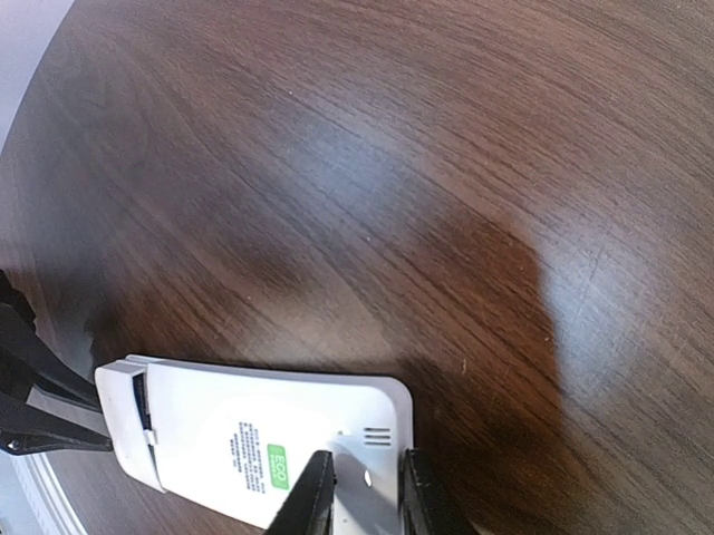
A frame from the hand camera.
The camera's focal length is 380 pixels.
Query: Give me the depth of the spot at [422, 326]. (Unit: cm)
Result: That's 10.7 centimetres.
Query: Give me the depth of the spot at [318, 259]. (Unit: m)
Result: I'd estimate 0.122 metres.
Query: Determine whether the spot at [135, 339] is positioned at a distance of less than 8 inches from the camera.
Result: yes
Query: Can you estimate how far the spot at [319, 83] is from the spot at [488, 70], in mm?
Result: It comes to 61 millimetres.
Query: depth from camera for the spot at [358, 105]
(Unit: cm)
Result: Maybe 12.2 centimetres.
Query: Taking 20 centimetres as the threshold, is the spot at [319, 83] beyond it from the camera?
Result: no
